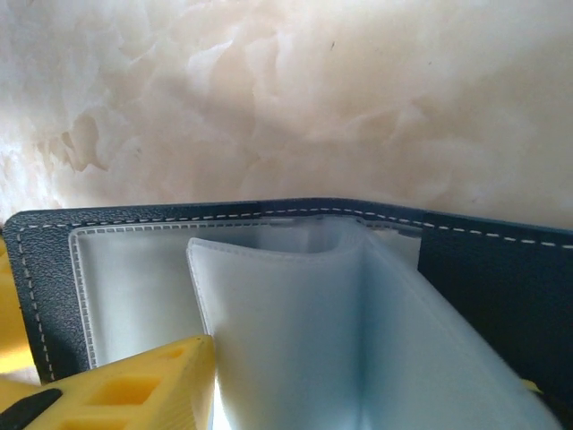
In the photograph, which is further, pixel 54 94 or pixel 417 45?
pixel 54 94

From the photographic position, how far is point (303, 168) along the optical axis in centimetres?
9.8

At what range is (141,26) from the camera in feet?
0.419

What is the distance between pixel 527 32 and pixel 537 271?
45 millimetres

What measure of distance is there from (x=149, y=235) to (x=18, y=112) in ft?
0.617

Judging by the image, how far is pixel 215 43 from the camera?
0.108 metres

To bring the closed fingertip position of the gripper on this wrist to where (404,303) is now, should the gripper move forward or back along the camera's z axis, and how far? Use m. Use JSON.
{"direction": "back", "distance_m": 0.023}

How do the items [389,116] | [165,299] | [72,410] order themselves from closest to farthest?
1. [72,410]
2. [389,116]
3. [165,299]

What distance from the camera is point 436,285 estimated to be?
0.265 feet

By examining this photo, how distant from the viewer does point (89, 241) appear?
0.314ft

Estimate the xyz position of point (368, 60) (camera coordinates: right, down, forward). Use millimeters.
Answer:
(19, -37, 81)

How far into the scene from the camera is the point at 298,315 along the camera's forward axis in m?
0.078

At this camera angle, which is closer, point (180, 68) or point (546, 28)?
point (546, 28)

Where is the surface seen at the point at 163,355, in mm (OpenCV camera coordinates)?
(-27, 30, 78)

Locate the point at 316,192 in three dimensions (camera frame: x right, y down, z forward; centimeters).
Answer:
(0.8, -0.7, 9.7)

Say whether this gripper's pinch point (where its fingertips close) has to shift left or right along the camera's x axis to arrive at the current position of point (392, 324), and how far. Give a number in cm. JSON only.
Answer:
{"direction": "right", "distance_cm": 2.1}

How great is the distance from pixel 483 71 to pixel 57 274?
11.5 centimetres

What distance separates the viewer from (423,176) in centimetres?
7.9

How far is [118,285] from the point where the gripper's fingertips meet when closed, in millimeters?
52

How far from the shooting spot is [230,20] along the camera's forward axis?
103 millimetres

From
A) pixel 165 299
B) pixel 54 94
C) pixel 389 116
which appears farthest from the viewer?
pixel 54 94

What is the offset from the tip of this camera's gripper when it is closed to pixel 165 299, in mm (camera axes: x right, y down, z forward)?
(-36, -12, 9)

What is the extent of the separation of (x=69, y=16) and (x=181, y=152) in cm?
9.3

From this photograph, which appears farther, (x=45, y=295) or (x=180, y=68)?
(x=180, y=68)

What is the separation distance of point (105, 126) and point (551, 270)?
0.169 meters

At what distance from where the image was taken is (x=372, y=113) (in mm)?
84

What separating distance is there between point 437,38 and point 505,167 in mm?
30
